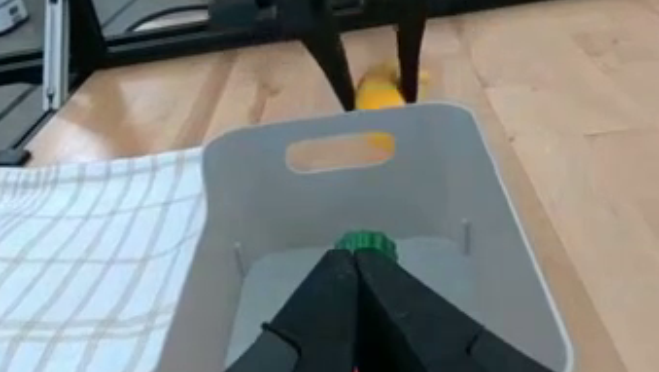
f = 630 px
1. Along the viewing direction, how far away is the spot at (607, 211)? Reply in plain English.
The z-distance from the camera to the spot at (607, 211) is 35.5 centimetres.
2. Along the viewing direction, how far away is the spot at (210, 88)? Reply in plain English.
The z-distance from the camera to the spot at (210, 88) is 61.3 centimetres.
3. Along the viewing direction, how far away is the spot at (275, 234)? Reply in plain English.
The z-distance from the camera to the spot at (275, 234) is 36.0 centimetres.
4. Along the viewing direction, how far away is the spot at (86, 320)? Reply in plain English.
The z-distance from the camera to the spot at (86, 320) is 30.9 centimetres.
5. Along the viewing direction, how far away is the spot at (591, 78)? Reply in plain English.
The z-distance from the camera to the spot at (591, 78) is 49.7 centimetres.
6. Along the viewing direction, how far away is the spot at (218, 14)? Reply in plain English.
The z-distance from the camera to the spot at (218, 14) is 37.4 centimetres.
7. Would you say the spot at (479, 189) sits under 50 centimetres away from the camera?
Yes
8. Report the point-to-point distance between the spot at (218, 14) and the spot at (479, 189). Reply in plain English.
The estimated distance from the spot at (479, 189) to the spot at (218, 14) is 18.6 centimetres.
